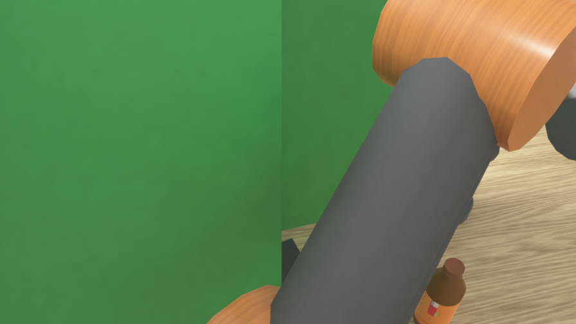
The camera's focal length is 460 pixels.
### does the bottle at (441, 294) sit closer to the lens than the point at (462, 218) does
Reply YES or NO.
YES

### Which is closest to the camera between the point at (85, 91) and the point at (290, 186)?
point at (85, 91)

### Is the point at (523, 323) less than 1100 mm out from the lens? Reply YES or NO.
YES

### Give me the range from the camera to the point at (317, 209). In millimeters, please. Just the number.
933

